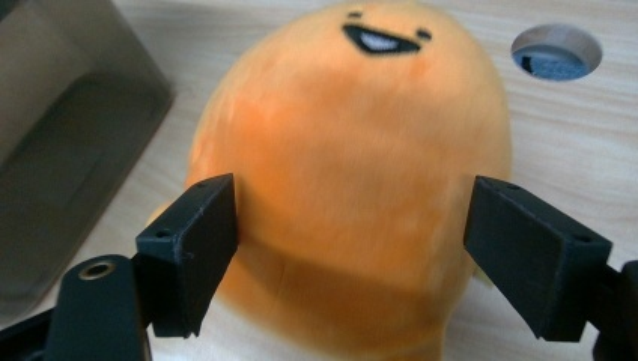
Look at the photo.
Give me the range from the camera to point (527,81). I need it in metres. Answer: Close to 0.202 m.
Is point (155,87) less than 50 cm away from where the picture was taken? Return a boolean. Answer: True
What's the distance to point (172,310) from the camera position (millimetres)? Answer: The depth is 68 mm.
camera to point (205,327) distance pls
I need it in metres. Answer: Maybe 0.177 m.
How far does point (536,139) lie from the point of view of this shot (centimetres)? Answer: 18.5 cm, roughly.
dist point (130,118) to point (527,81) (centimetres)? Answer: Estimated: 28.7 cm.
